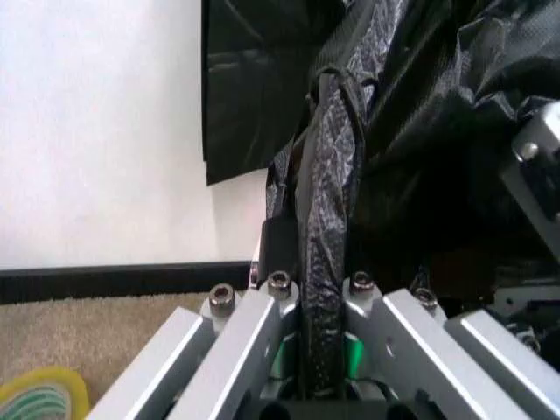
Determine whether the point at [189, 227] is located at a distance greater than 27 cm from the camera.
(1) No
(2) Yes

2

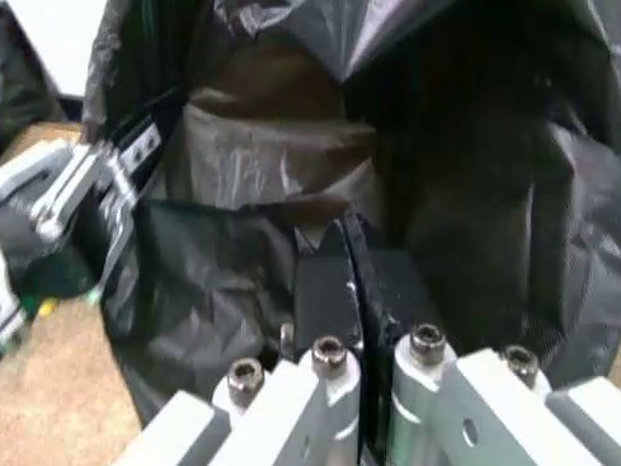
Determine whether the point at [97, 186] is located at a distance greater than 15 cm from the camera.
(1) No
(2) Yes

2

